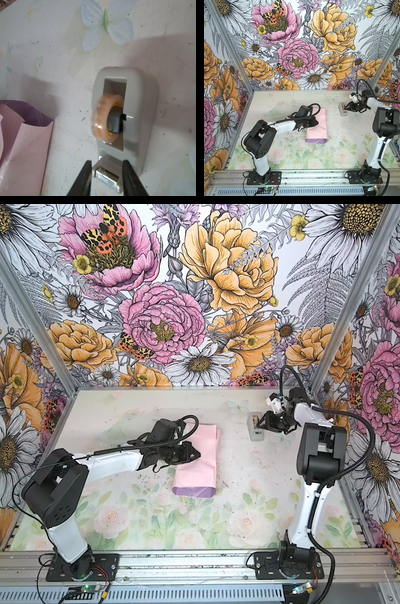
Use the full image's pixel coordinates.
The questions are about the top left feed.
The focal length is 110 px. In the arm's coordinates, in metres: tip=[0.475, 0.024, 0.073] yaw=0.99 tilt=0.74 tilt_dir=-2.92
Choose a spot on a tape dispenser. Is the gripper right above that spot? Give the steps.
Tape dispenser: at (139, 101)
Spot straight below the gripper: (118, 156)
Gap right in the image ≈ 0.027 m
Gap up in the image ≈ 0.051 m
Image right, in the arm's axes = (cos(yaw), sin(yaw)) = (cos(0.99), sin(0.99)) = (0.549, 0.836)
Image up, in the arm's axes = (-sin(yaw), cos(yaw)) = (-0.836, 0.549)
Move = gap right × image right + gap up × image up = 0.027 × (0.549, 0.836) + 0.051 × (-0.836, 0.549) = (-0.028, 0.051) m
New position = tip + move = (0.475, 0.024) + (-0.028, 0.051) = (0.447, 0.075) m
Length of the move = √((-0.028)² + 0.051²) = 0.058 m
Lined up (within 0.02 m)? 0.058 ≥ 0.02, so no
